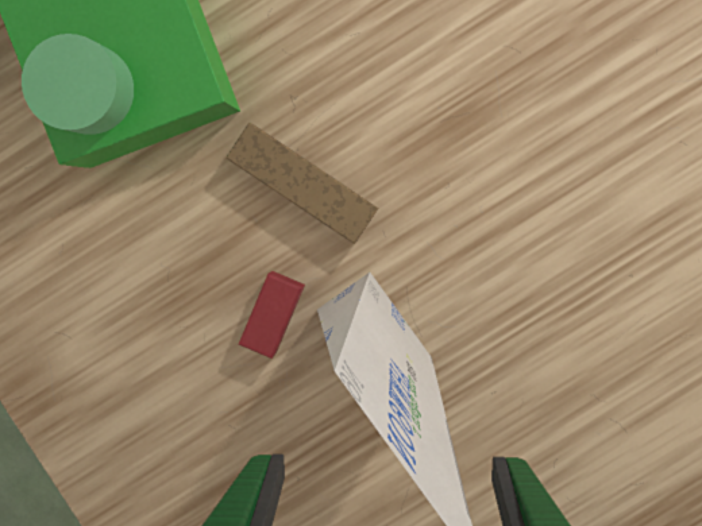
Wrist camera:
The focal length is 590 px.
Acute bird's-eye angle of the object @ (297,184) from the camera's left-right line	34 deg
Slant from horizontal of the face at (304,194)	0 deg
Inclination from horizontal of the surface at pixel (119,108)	90 deg
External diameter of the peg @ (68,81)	0.041 meters
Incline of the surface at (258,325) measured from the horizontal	0 deg
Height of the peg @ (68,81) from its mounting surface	0.017 meters
